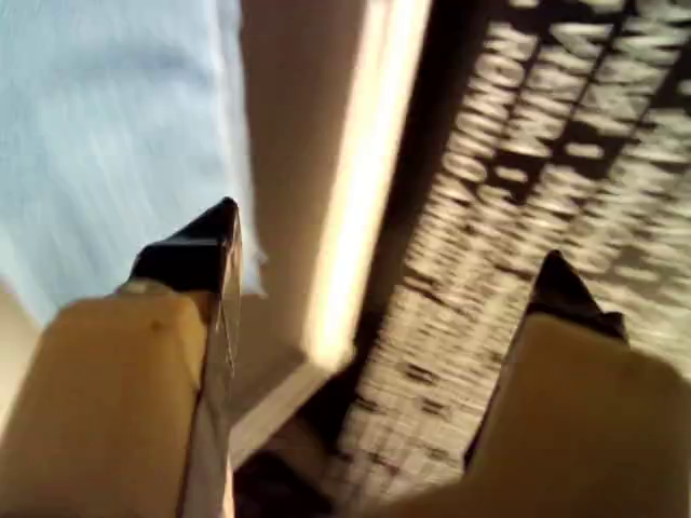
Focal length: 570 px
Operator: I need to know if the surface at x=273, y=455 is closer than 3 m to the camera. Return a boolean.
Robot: True
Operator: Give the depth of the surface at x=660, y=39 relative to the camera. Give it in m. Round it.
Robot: About 0.35 m.
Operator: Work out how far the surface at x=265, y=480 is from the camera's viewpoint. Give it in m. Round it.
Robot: About 1.24 m.
